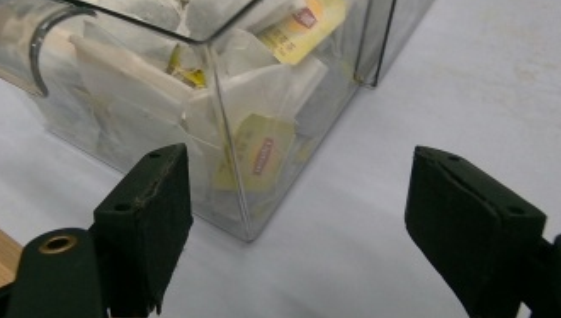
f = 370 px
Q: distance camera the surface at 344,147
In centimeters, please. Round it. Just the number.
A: 19
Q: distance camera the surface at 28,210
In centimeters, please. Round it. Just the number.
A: 17
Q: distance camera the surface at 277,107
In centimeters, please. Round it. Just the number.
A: 13
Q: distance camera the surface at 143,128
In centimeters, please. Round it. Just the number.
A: 13
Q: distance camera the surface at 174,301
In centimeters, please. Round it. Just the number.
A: 14
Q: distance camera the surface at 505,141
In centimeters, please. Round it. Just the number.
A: 19
